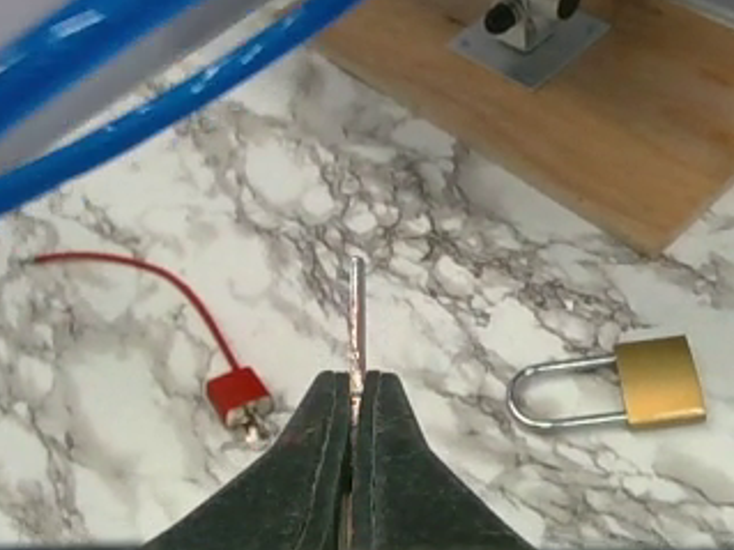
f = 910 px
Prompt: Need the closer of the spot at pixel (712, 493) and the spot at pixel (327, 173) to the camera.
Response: spot at pixel (712, 493)

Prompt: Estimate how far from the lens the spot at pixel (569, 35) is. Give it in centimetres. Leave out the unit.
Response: 74.6

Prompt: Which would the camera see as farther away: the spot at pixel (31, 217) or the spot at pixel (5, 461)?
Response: spot at pixel (31, 217)

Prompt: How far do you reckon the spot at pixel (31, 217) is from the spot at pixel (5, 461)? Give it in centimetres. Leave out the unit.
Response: 23.1

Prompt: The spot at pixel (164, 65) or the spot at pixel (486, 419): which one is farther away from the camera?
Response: spot at pixel (164, 65)

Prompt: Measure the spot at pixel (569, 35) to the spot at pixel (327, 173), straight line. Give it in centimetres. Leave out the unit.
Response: 23.3

